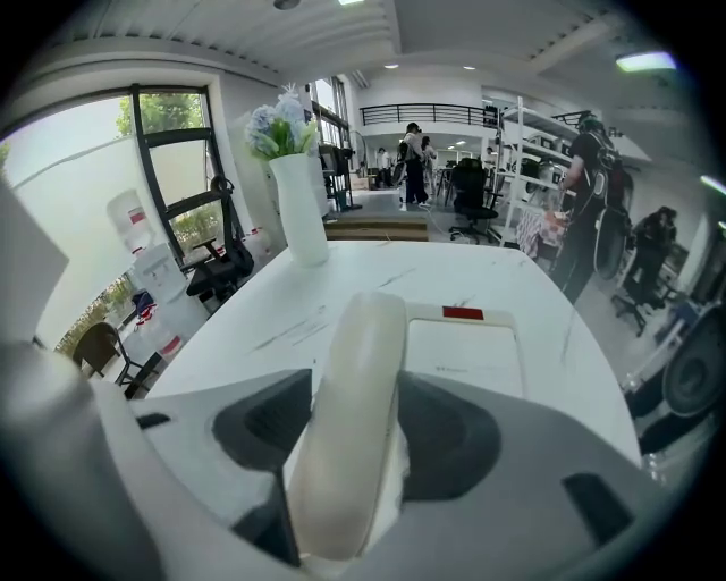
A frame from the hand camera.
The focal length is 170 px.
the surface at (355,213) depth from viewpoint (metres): 2.99
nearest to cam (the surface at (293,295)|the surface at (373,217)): surface at (293,295)
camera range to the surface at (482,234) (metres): 2.23
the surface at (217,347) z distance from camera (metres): 0.22
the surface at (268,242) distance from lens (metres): 2.11
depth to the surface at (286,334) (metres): 0.24
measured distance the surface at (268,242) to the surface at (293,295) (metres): 2.18
